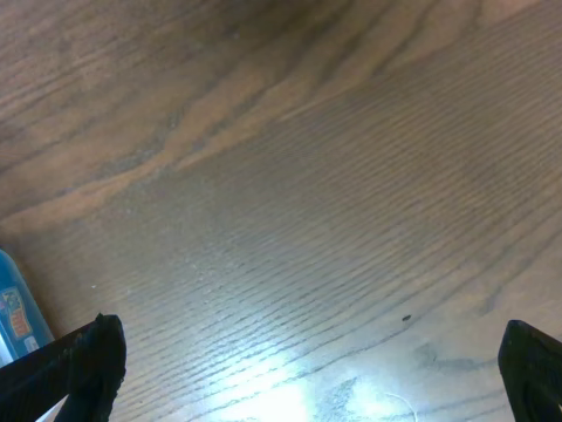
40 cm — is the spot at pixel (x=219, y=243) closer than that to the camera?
Yes.

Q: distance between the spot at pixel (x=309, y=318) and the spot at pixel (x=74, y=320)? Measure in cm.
15.8

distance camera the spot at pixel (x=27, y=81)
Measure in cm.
25.1

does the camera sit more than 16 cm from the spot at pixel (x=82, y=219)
Yes.

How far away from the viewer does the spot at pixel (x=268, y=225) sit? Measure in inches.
10.0

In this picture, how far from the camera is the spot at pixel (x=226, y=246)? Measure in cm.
25.7

